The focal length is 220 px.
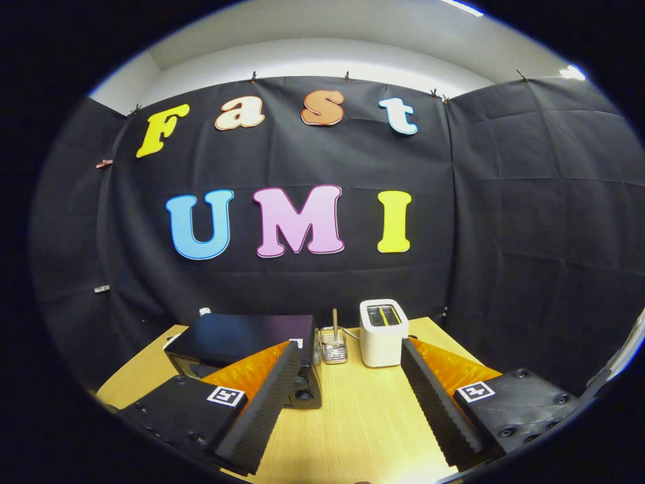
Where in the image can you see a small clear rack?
[332, 346]

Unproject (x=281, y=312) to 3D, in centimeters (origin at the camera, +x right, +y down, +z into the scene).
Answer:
(-19.3, 35.8, 93.5)

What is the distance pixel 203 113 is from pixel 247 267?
93.3cm

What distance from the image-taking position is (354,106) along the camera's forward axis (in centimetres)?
92.1

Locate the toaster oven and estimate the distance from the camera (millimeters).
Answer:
(238,339), 414 millimeters

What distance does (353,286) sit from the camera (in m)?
0.970

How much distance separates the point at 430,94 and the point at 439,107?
14.4cm

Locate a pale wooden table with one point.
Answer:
(351, 417)

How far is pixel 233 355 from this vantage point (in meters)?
0.349

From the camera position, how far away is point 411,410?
0.309 m

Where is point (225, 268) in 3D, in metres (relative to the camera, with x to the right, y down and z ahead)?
(-0.430, 0.128, 0.898)

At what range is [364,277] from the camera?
0.975 meters

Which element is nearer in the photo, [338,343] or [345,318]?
[338,343]

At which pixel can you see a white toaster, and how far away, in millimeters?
(382, 333), 515 millimeters

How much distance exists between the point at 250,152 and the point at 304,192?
33.4 centimetres

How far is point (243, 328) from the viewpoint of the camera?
0.470 metres

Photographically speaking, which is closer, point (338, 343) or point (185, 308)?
point (338, 343)

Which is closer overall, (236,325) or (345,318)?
(236,325)

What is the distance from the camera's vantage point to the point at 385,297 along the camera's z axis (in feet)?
3.263

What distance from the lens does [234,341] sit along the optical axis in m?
0.406

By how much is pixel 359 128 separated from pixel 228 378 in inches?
44.39
